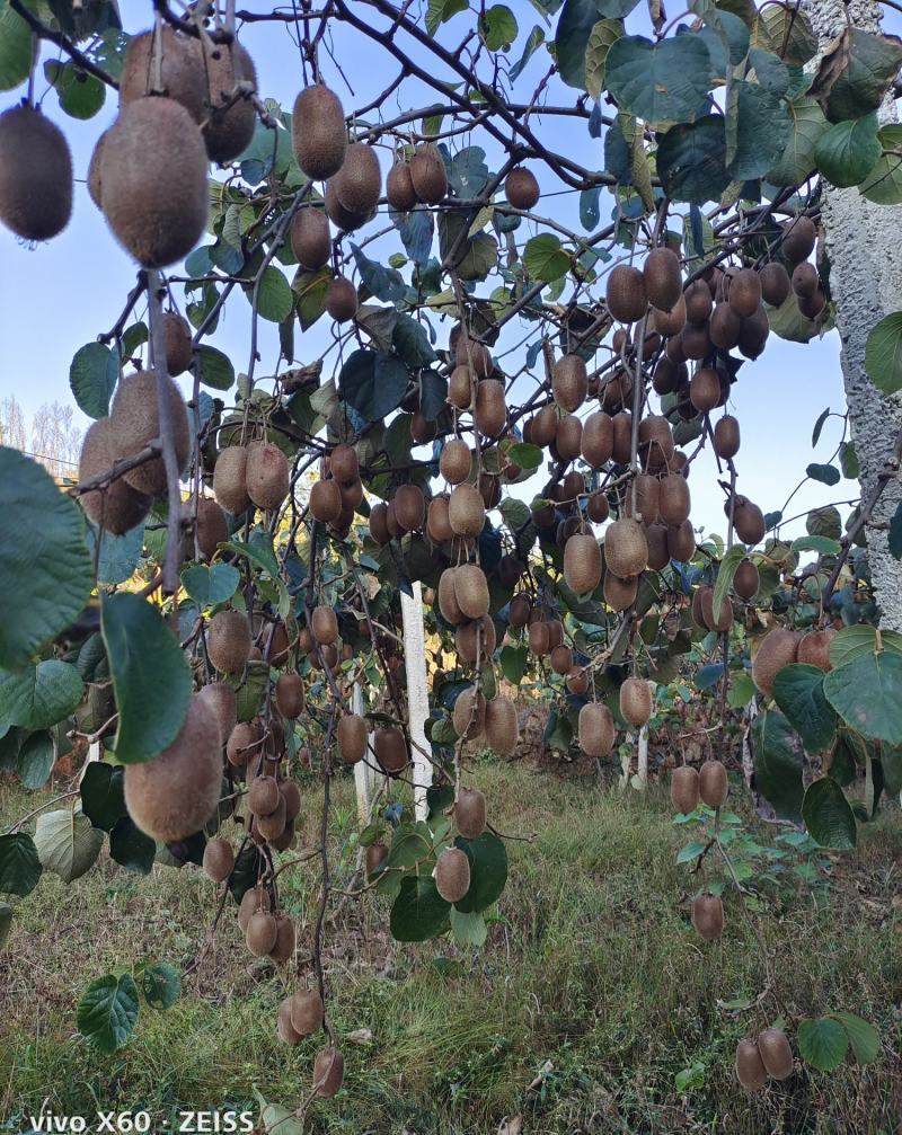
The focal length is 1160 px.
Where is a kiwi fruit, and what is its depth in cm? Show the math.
Pixel: (155, 183)
Endpoints: (148, 97), (159, 267)
Size in pixels = √((159 - 148)² + (267 - 97)²) = 170 px
True size ≈ 7.5 cm
Distance = focal length · true size / size in pixels = 1160 · 7.5 / 170 = 51.2 cm
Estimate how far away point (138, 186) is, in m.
0.50
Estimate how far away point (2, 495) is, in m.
0.47
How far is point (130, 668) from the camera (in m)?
0.45
